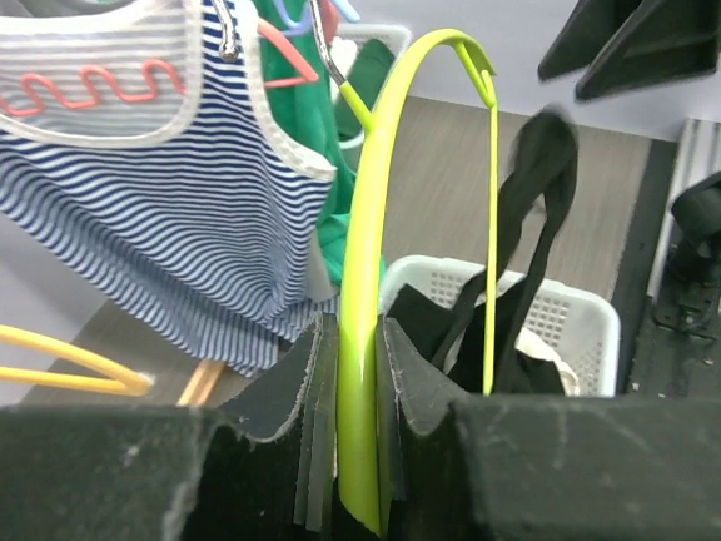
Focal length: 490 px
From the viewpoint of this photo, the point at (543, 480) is 0.03 m away.
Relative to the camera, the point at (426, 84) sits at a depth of 0.96 m.
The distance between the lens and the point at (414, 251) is 0.74 m.
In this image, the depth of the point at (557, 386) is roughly 0.52 m.
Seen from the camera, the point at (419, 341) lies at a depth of 0.54 m.
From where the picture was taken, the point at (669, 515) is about 0.03 m away.
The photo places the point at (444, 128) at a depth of 0.89 m.
